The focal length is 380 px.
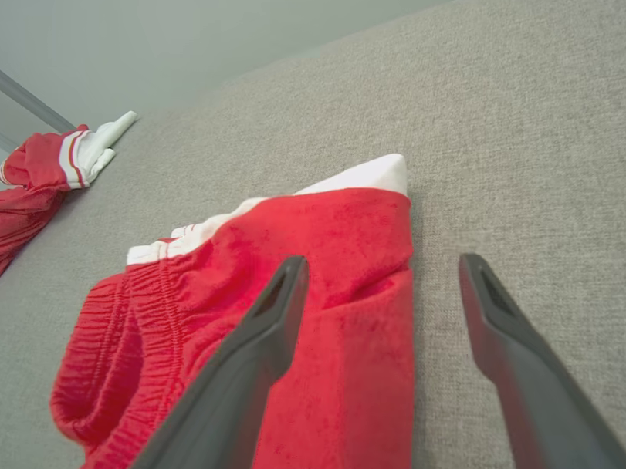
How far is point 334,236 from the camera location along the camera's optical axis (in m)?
0.143

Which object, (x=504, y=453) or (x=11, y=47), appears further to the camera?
(x=11, y=47)

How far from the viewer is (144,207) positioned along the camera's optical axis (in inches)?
12.60

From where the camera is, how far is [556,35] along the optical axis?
185 millimetres

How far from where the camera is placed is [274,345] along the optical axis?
0.263ft

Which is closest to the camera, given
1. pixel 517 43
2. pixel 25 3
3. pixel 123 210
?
pixel 517 43

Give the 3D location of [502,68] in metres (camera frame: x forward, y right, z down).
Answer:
(0.192, 0.102, -0.090)

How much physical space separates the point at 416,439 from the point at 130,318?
13.2 centimetres

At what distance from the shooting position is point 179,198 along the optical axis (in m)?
0.296

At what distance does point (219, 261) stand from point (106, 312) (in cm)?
6.6

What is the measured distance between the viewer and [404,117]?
0.692 feet

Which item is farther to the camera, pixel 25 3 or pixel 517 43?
pixel 25 3

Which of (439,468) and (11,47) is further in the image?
(11,47)

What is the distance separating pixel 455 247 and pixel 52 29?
880mm

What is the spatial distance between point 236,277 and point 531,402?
0.123m

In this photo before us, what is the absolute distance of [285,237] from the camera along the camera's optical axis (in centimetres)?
15.0

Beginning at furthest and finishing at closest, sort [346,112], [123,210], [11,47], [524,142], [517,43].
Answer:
[11,47]
[123,210]
[346,112]
[517,43]
[524,142]

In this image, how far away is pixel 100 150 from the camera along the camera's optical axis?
1.452ft

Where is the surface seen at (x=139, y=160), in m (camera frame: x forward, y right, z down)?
(0.385, -0.163, -0.071)

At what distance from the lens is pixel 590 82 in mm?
156

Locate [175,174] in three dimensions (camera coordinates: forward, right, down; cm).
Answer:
(32.2, -10.8, -4.8)

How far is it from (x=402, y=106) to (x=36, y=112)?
3.316ft

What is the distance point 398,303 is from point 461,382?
0.114 ft
